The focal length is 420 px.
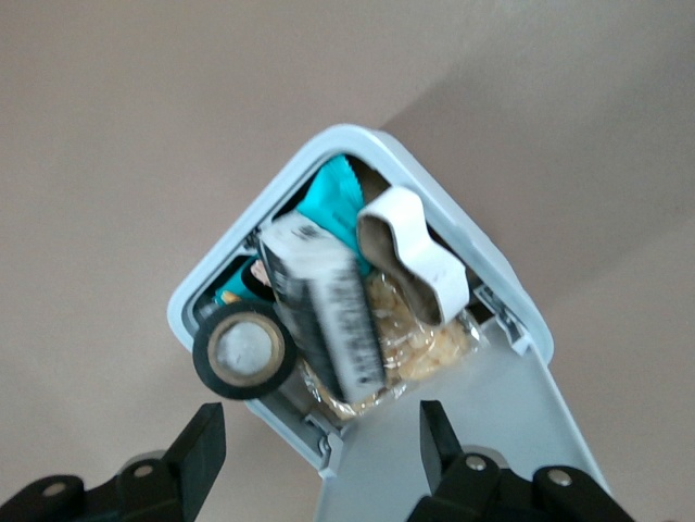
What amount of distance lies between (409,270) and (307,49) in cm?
18.5

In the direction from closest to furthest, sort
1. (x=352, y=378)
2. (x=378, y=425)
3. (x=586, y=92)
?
1. (x=352, y=378)
2. (x=378, y=425)
3. (x=586, y=92)

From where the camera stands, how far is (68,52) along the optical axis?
308 mm

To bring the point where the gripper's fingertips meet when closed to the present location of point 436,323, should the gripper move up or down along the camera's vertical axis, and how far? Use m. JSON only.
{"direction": "up", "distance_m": 0.034}

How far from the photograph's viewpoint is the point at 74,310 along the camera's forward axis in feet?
1.247

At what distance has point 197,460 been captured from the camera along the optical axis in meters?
0.125

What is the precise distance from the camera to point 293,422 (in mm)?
228

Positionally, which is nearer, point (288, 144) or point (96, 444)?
point (288, 144)

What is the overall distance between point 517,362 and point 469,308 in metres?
0.037

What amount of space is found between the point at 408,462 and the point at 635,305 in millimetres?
200

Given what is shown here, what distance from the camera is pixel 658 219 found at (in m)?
0.259

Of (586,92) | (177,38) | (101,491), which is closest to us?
(101,491)

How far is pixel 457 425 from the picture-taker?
0.173m

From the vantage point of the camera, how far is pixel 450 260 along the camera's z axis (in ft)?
0.547

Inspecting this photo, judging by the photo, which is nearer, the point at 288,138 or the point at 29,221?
the point at 288,138

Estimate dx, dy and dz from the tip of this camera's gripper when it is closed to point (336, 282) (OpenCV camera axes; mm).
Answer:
(5, -52, 3)

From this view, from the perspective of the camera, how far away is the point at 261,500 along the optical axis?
409 millimetres

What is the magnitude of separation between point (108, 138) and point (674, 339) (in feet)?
1.418

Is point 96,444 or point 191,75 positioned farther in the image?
point 96,444

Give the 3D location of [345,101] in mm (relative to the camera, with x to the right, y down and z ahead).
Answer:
(-3, -106, 277)

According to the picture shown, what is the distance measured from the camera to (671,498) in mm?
308

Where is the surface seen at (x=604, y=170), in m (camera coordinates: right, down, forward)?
(0.157, -0.057, 0.257)

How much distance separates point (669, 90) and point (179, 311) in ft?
0.976

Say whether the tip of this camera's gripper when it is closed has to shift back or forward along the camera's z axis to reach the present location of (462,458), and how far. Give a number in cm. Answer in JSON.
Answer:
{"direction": "back", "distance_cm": 5.2}

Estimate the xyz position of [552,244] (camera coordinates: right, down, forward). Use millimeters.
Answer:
(133, -12, 277)

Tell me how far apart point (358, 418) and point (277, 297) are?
9.4 cm

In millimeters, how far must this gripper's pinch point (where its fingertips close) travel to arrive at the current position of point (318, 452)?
78
